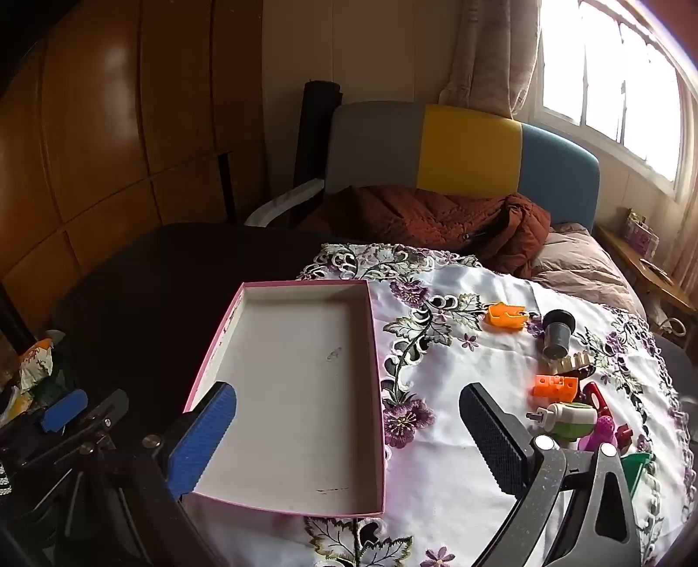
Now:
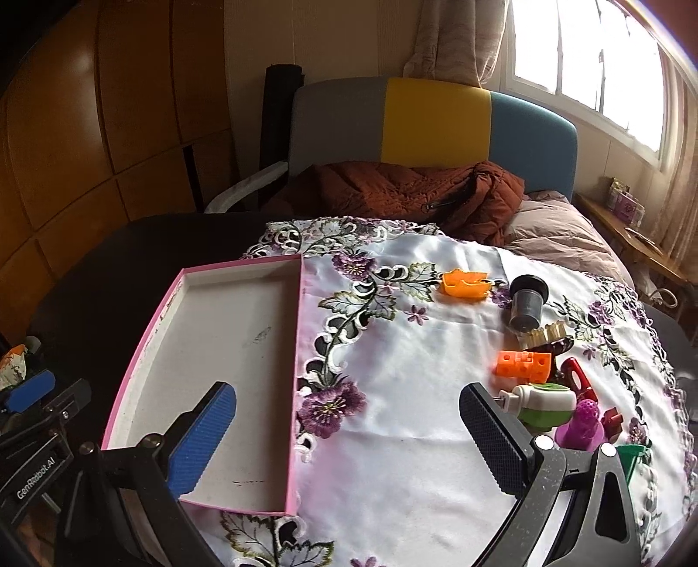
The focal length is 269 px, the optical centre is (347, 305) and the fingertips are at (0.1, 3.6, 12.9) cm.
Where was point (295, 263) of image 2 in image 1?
[359, 288]
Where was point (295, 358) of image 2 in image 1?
[372, 377]
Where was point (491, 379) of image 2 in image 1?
[528, 399]
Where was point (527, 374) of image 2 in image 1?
[558, 394]
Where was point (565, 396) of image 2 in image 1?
[589, 412]
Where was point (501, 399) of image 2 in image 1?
[539, 415]
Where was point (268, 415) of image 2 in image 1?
[348, 428]
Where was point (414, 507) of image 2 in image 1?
[473, 503]
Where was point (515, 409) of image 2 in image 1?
[550, 422]
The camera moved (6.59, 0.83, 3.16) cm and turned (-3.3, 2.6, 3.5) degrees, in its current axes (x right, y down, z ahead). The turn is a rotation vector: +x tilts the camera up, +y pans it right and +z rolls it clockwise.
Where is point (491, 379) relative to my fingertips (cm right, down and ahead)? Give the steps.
Match in image 1: (528, 399)
Lens distortion: too large to triangulate
Depth by eye ~ 23.9 cm
Right of the camera ~ 14.7 cm
Down from the camera ~ 7.6 cm
From the fingertips = (right, down, depth) - fingertips = (14.7, 7.6, 23.9) - (0.1, 3.6, 12.9) = (14.6, 4.0, 11.0) cm
Between the fingers? no
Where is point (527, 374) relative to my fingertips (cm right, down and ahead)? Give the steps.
Match in image 1: (558, 394)
Lens distortion: too large to triangulate
Depth by eye ~ 21.8 cm
Right of the camera ~ 18.0 cm
Down from the camera ~ 6.9 cm
From the fingertips = (right, down, depth) - fingertips = (18.0, 6.9, 21.8) - (0.1, 3.6, 12.9) = (17.9, 3.3, 8.9) cm
Between the fingers? no
